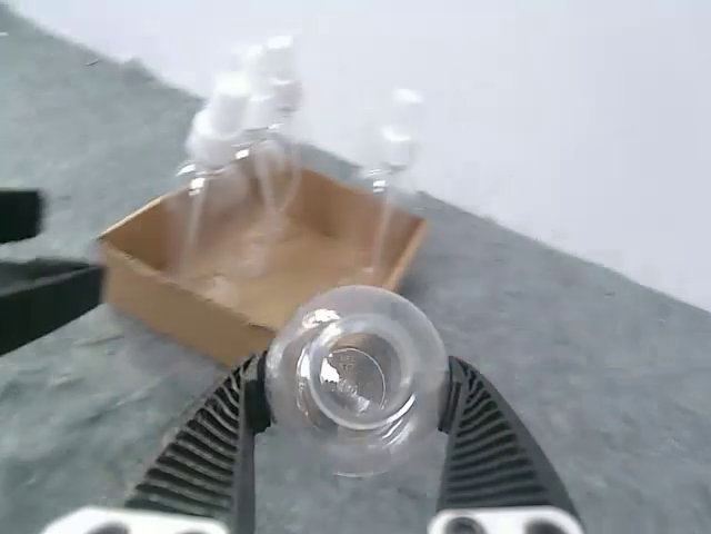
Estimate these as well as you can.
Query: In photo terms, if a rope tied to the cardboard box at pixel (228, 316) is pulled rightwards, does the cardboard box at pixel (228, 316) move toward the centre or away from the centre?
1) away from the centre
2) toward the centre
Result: 2)
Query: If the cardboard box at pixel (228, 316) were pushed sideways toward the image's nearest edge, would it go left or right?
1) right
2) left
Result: 2)
